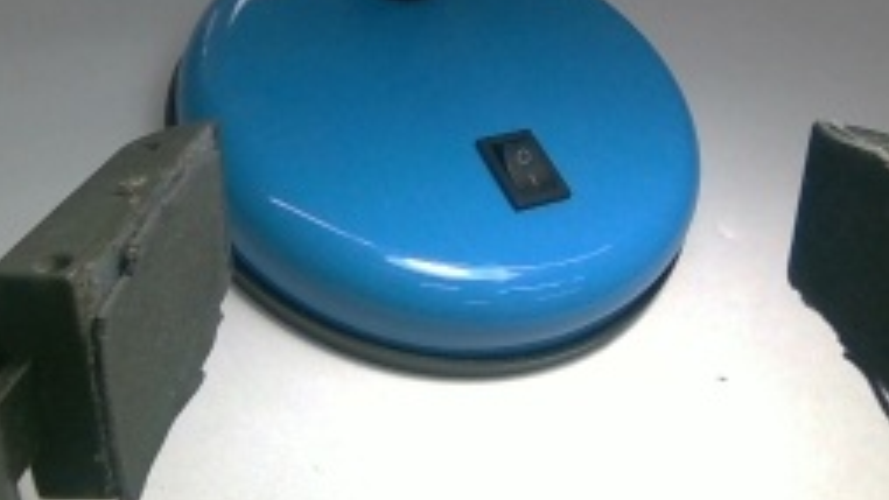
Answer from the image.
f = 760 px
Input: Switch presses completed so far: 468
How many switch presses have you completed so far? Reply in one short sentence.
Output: I have completed 468 switch presses so far.
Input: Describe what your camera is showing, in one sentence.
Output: A glossy, rounded blue base with a black rocker switch on top sits on a white surface, with two dark, worn gripper fingers at the left and right edges.
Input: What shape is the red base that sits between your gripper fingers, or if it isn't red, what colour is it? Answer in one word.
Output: Blue
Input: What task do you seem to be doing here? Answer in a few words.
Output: Possibly reaching for the rocker switch.
